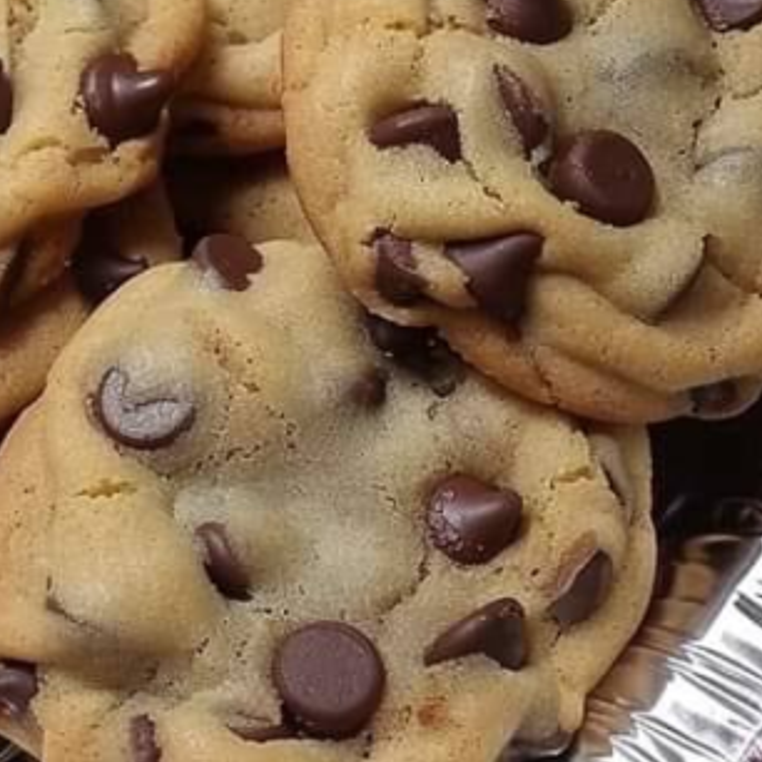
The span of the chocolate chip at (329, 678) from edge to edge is 0.5 in.
